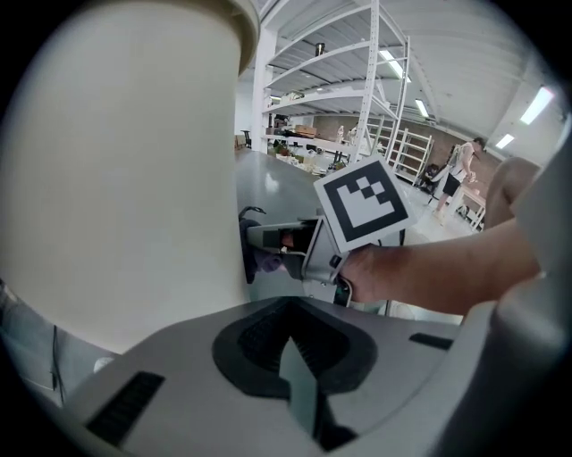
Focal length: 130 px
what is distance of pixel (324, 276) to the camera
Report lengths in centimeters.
11cm
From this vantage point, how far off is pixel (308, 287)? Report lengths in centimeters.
14cm
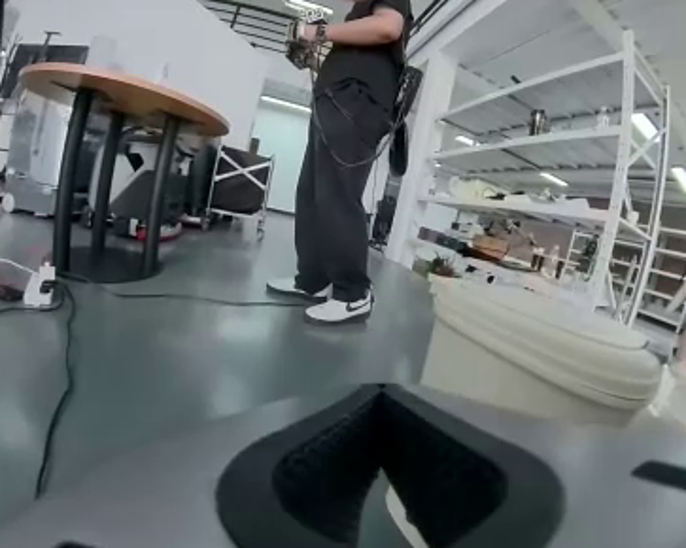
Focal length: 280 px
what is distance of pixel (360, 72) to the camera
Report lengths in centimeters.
94cm
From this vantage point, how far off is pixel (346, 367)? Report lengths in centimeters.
88cm
